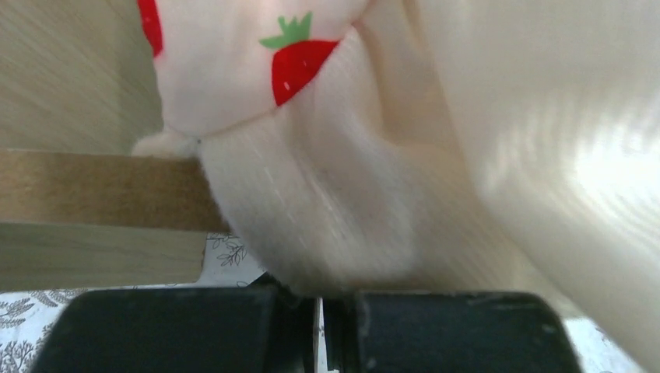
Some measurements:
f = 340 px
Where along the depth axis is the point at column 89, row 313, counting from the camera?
Depth: 1.3 inches.
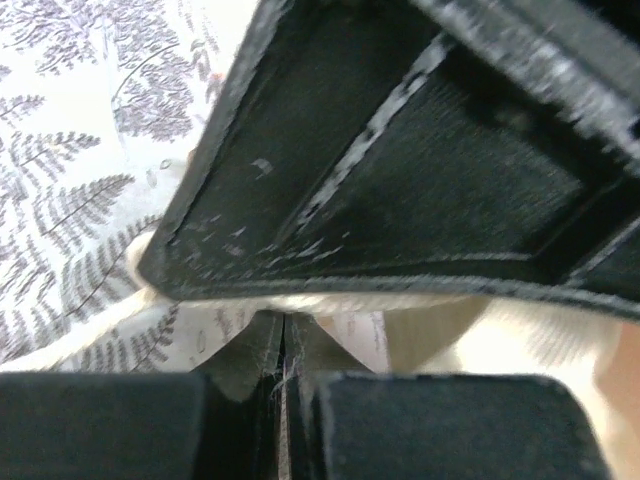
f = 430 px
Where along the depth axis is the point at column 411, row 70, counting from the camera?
Depth: 2.5 inches.
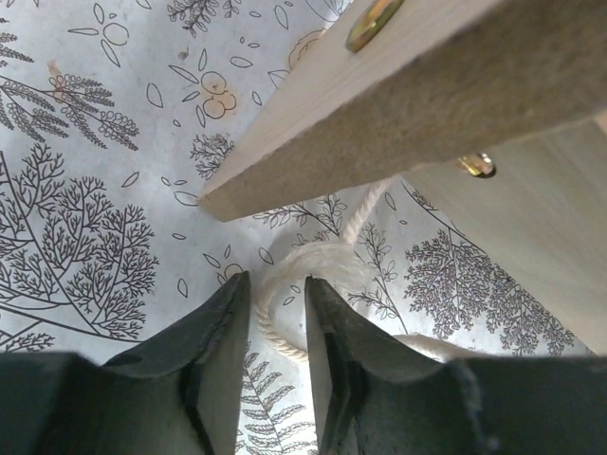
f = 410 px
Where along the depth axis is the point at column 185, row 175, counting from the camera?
Depth: 5.8 inches.
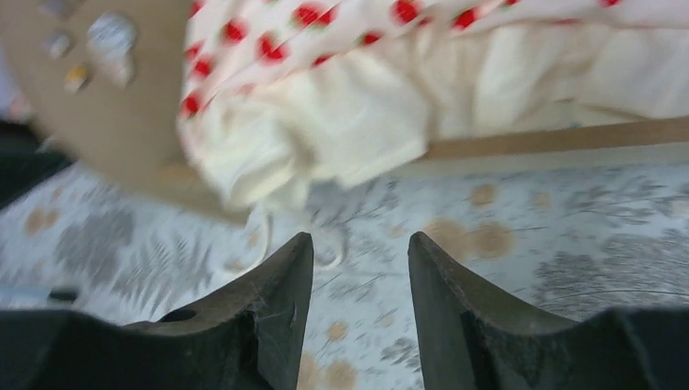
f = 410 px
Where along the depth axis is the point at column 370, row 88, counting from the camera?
Depth: 9.3 inches.
